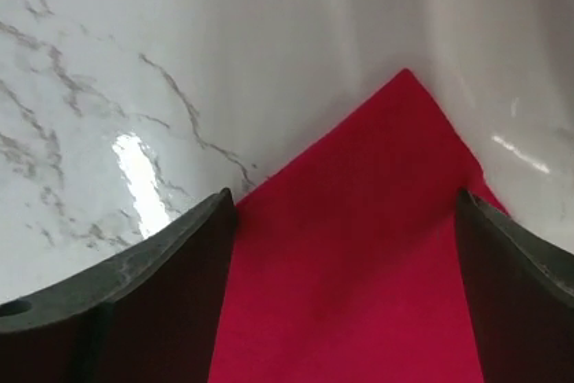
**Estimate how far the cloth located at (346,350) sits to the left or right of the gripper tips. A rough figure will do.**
right: 1mm

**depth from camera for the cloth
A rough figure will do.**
165mm

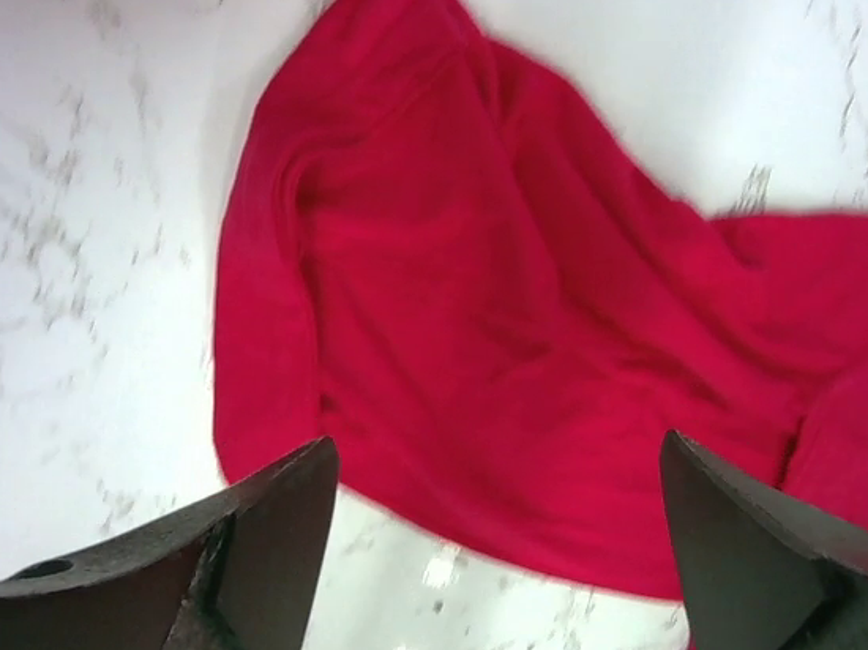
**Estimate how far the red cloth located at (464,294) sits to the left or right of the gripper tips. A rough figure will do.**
left: 18mm

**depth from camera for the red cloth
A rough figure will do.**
315mm

